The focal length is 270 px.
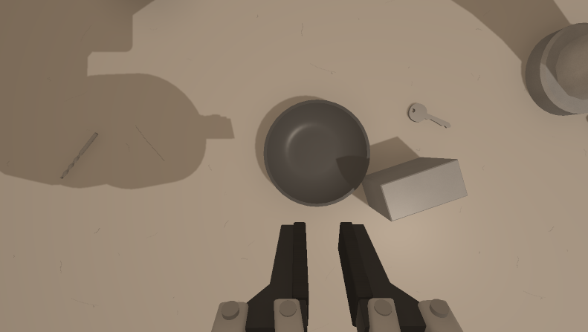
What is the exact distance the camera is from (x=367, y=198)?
0.282 metres

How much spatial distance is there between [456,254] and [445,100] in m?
0.167

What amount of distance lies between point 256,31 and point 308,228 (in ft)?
0.681

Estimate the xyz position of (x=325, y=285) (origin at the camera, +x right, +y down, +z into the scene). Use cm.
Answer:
(3.4, 12.9, 29.2)

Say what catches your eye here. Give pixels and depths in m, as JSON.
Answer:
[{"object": "bowl", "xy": [317, 153], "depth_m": 0.280}, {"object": "key", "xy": [423, 114], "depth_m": 0.281}, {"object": "box", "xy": [414, 186], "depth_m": 0.222}]

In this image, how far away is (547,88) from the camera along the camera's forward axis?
266mm

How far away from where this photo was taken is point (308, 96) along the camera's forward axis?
0.280m

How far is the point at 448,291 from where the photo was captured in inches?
11.65

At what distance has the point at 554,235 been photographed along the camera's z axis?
0.968ft

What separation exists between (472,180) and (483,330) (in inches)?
6.71

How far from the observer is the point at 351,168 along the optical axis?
0.904ft

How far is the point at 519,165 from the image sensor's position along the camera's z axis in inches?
11.40

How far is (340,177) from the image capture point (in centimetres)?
27.9

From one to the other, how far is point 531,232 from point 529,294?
7.0 cm

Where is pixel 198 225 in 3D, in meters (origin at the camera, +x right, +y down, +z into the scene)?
(-0.098, 0.062, 0.285)
